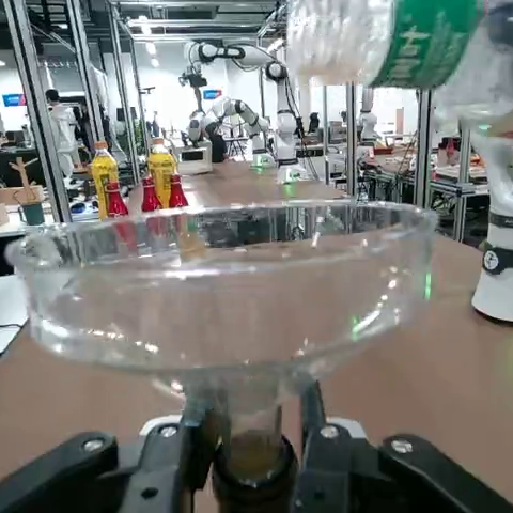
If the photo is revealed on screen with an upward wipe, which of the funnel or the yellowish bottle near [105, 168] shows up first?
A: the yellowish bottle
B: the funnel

B

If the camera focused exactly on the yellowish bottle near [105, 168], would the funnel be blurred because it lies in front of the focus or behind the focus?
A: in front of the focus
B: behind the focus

A

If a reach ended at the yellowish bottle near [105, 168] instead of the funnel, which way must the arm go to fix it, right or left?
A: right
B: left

A

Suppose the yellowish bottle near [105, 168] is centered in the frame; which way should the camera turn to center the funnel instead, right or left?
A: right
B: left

A

